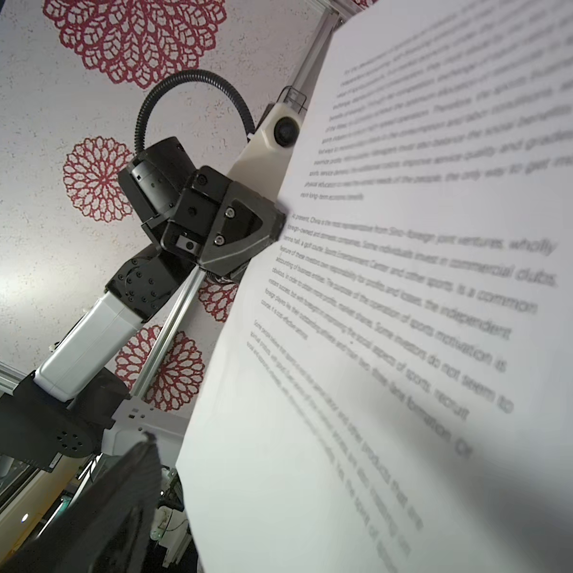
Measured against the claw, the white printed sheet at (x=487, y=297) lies right.
